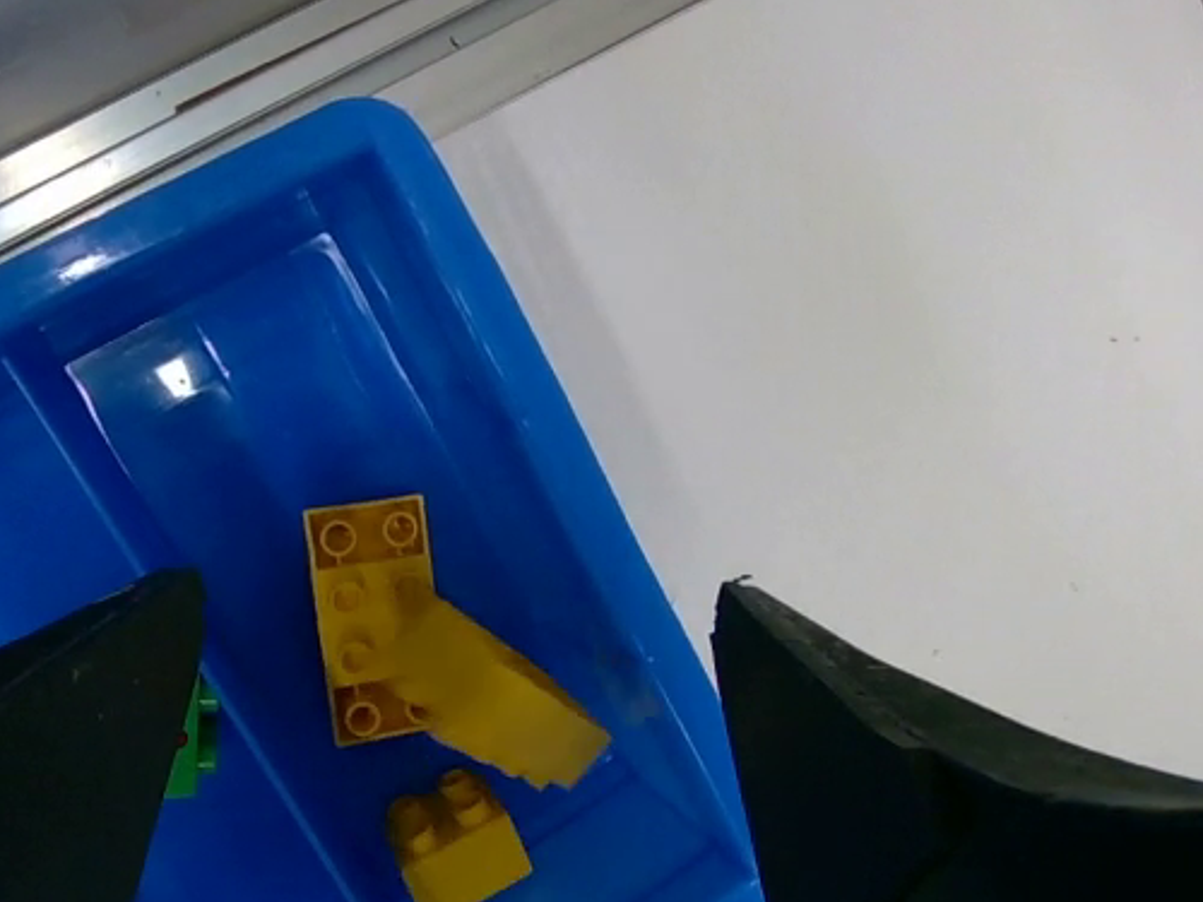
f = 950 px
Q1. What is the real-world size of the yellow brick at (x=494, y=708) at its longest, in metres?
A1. 0.060 metres or so.

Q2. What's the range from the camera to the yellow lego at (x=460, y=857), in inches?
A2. It's about 9.6 inches away.

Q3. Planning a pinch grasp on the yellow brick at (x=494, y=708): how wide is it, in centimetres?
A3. 2.9 centimetres or so.

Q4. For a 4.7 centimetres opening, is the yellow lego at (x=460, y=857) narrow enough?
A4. yep

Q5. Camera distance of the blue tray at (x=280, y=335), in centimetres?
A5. It's about 25.4 centimetres away.

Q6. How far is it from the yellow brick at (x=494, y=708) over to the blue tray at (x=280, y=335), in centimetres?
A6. Around 11.3 centimetres, point to point.

